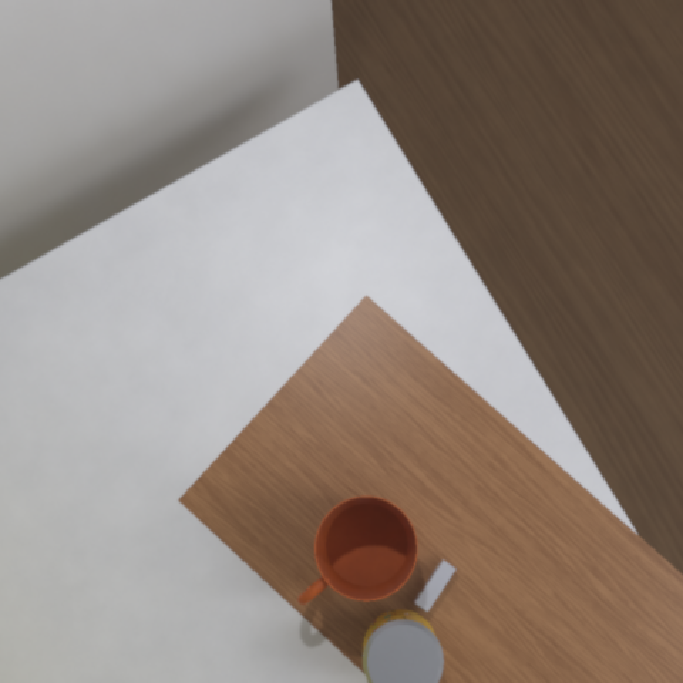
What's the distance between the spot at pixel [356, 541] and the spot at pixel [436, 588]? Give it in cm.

9.3

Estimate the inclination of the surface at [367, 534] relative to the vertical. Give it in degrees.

90

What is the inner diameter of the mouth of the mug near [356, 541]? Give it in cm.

9.4

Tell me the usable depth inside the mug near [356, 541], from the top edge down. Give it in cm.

9.6

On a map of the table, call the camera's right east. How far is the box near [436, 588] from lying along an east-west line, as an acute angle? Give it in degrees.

55

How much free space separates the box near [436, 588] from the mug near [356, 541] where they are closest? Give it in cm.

2.8

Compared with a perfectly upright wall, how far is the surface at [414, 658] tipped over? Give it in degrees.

90

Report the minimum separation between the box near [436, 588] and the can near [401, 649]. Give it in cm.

0.7

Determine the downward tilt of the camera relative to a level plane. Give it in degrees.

81

